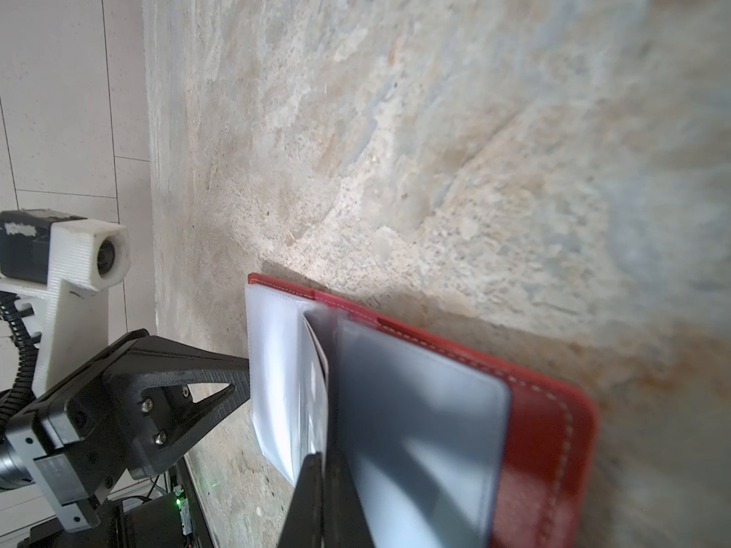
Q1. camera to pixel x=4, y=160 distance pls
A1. Maybe 38 cm.

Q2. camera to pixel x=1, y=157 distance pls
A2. Maybe 38 cm.

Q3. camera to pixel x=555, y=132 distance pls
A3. Maybe 7 cm.

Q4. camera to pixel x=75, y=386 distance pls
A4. Maybe 13 cm.

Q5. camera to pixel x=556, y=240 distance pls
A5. Maybe 7 cm.

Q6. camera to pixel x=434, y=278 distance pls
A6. Maybe 9 cm.

